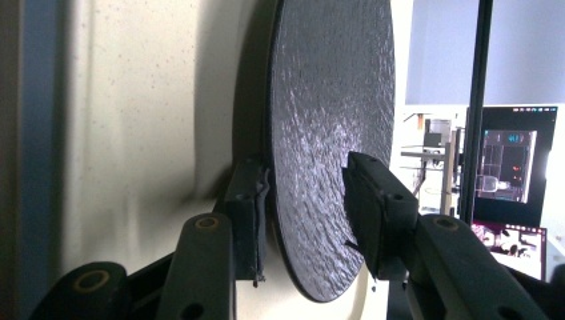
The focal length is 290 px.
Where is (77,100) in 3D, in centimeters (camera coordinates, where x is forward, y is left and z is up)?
(6.8, 4.9, 1.4)

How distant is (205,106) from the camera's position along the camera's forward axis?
103mm

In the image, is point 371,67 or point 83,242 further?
point 371,67

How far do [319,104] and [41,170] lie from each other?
0.440 ft

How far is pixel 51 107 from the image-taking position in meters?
0.064

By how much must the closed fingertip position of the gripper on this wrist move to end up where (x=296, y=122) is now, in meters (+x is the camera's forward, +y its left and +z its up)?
(0.029, 0.002, 0.025)

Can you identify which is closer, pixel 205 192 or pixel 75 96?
pixel 75 96

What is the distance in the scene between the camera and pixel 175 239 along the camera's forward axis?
0.314ft

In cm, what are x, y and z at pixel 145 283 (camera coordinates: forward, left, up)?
(6.3, 3.0, -2.7)

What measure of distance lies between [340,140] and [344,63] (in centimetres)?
5.4

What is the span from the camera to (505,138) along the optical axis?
6.209 ft

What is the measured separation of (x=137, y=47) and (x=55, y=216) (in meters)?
0.048

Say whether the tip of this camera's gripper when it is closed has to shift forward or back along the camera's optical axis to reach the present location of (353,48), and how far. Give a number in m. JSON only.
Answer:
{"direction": "forward", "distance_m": 0.100}

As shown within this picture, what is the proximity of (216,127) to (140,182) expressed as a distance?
0.035m

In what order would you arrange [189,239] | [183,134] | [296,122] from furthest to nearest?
[296,122], [183,134], [189,239]

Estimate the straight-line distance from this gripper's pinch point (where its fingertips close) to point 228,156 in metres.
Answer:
0.031

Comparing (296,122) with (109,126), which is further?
(296,122)

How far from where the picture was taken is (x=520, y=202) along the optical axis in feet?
6.143

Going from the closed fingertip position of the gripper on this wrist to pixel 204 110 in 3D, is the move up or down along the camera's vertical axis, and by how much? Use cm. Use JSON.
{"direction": "up", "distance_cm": 2.4}

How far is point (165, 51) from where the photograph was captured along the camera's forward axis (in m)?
0.087

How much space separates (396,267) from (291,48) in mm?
100

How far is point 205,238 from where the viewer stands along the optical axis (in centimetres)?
6.3

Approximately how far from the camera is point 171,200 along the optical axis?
0.094m

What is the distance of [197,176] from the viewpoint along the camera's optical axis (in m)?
0.103

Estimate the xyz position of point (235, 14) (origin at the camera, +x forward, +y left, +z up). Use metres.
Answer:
(0.112, 0.018, 0.056)

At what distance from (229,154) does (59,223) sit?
5.7 cm

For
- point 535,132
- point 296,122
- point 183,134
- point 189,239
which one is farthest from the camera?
point 535,132
